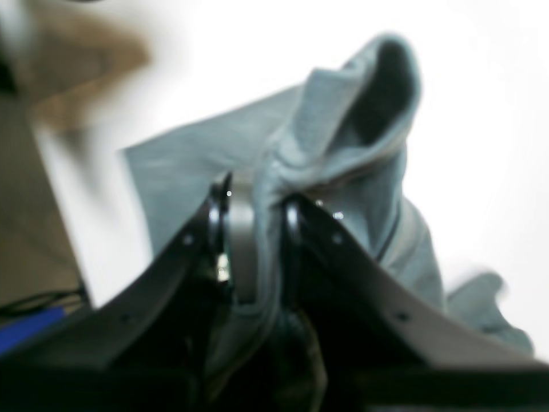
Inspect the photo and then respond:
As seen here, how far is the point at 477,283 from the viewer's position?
227 millimetres

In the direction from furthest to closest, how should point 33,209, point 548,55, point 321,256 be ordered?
1. point 33,209
2. point 548,55
3. point 321,256

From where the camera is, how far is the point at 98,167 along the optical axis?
0.737ft

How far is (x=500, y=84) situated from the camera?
0.702 ft

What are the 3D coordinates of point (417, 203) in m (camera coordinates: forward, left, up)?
(0.224, -0.099, 0.002)

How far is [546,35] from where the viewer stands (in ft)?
0.687

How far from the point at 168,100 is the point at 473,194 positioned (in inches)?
8.77

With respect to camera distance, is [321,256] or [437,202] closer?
[321,256]

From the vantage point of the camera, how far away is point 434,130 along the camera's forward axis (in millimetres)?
219

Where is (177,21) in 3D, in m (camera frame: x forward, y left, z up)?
(0.214, 0.067, 0.128)

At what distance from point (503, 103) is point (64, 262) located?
1.057 m

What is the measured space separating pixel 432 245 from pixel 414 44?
13.7 cm

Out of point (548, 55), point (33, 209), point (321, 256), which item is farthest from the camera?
point (33, 209)

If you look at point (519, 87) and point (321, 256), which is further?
point (519, 87)

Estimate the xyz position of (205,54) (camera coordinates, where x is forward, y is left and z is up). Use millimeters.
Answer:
(216, 48, 106)

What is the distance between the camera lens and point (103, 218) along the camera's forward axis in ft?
0.749

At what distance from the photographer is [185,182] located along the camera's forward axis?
0.701 feet

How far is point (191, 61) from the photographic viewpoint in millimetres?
217

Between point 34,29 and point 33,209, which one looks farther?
point 33,209

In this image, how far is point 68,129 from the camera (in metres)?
0.223

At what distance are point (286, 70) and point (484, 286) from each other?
20.4cm

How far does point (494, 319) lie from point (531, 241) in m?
0.059

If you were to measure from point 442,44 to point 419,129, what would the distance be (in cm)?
5.7
